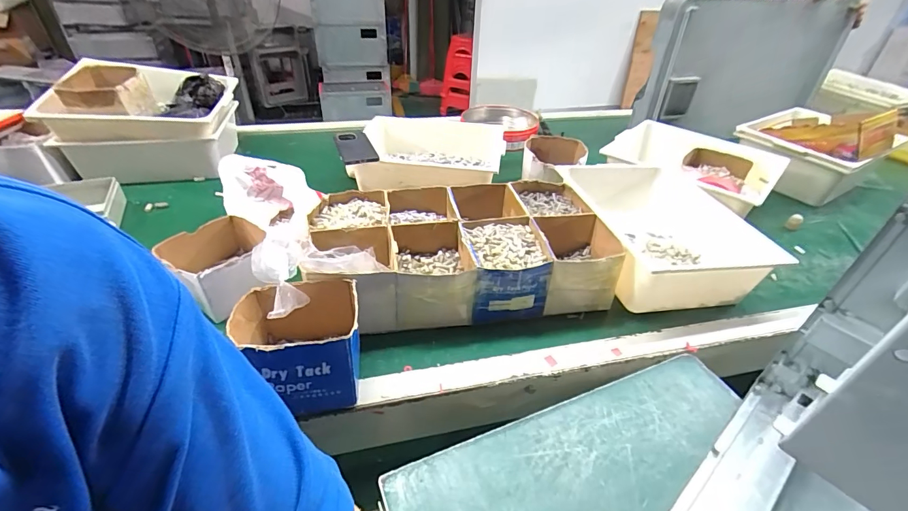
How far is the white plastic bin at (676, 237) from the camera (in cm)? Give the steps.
Endpoints: (556, 168), (796, 262)
True span ≈ 53.2 cm
Span in pixels = √((796 - 556)² + (262 - 168)²) = 258 px
Focal length ≈ 420 px
Depth = focal length · true span / span in pixels = 420 · 53.2 / 258 = 86.6 cm
